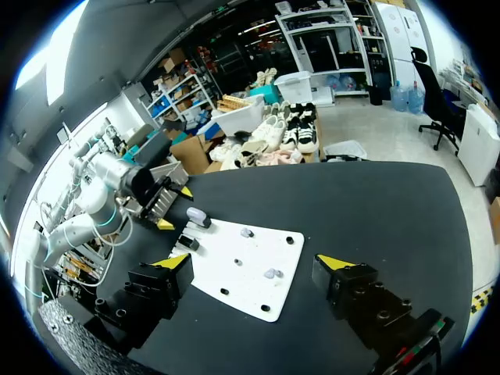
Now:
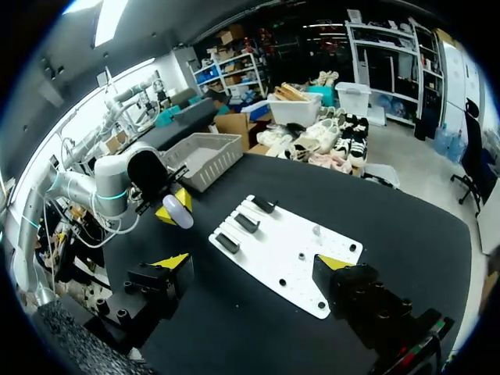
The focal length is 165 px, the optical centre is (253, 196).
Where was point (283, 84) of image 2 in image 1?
[225, 96]
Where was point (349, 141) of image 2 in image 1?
[295, 130]
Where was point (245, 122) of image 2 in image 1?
[200, 144]
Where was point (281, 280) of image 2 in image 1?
[224, 289]
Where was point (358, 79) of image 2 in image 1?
[301, 68]
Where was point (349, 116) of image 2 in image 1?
[293, 106]
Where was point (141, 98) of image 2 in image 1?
[100, 147]
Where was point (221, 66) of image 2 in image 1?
[170, 95]
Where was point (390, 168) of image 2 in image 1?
[353, 142]
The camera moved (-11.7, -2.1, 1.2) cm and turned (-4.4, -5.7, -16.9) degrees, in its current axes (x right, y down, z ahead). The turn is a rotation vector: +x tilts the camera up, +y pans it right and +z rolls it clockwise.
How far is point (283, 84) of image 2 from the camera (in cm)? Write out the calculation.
Match in image 1: (225, 96)
Lens distortion: too large to triangulate
Depth ~ 117.0 cm
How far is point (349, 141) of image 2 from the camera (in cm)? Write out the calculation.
Match in image 1: (295, 130)
Lens distortion: too large to triangulate
Depth ~ 77.5 cm
